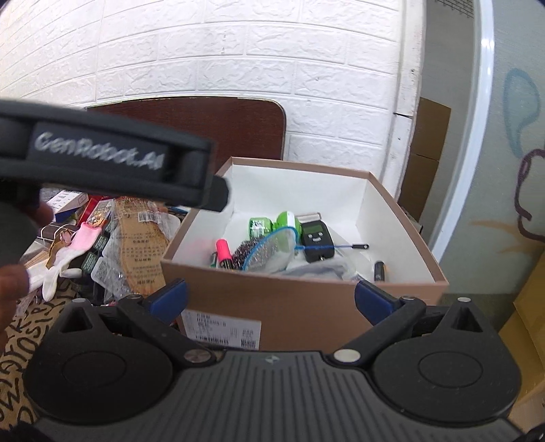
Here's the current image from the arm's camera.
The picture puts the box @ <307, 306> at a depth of 20.6 cm.
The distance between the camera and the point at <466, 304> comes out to 7.6 cm.
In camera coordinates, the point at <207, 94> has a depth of 45.4 cm.
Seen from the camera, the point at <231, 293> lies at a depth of 20.3 cm.
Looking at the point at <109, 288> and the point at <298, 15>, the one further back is the point at <298, 15>.
